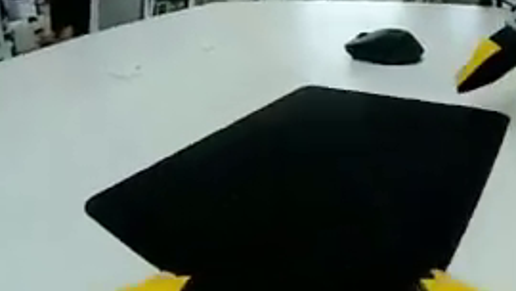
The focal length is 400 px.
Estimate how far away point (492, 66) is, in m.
0.286
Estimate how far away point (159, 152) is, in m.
0.298
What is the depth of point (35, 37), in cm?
227.0
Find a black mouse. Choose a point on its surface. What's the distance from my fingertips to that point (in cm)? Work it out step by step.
Where the fingertips would meet: at (296, 246), depth ≈ 12.4 cm
Black mouse: at (385, 46), depth ≈ 47.6 cm
Forward = object depth − fingertip depth = 47.6 − 12.4 = 35.2 cm
Right of the fingertips ≈ 9.9 cm
Down from the fingertips ≈ -10.4 cm
Straight-line distance = √(forward² + right² + down²) = √(35.2² + 9.9² + (-10.4)²) = 38.0 cm
